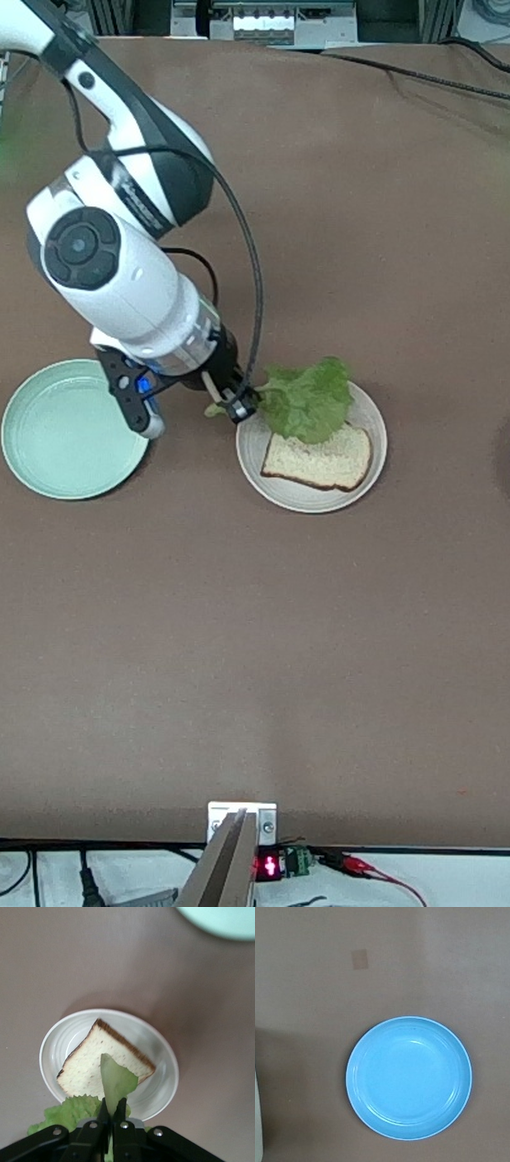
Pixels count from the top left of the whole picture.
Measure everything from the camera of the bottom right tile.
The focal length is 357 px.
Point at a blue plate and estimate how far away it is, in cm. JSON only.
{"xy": [409, 1078], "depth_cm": 57.6}
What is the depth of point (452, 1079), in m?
0.577
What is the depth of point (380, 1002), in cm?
56.3
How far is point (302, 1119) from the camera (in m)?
0.581
